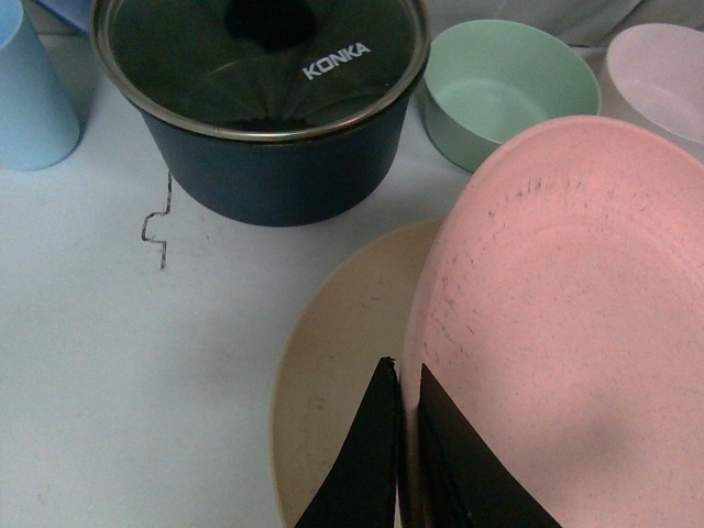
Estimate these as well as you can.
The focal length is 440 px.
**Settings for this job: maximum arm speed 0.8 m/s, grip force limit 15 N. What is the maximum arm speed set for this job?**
0.8 m/s

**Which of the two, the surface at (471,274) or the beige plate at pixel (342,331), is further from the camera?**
beige plate at pixel (342,331)

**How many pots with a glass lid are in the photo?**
Just one

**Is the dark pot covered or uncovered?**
The pot is covered with its lid.

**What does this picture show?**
A black gripper holds a pink plate over a beige plate on a white surface, with a dark lidded pot, some bowls and a blue cup behind.

